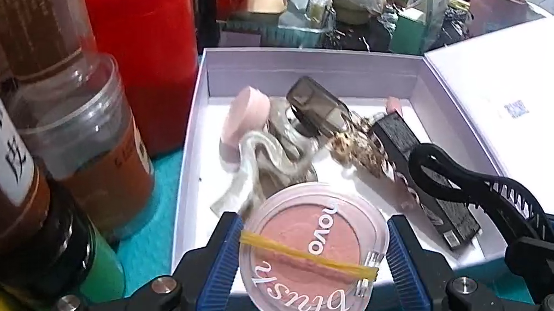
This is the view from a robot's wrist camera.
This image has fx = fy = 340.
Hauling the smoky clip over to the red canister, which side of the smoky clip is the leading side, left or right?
Left
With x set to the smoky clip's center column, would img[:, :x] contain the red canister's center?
Yes
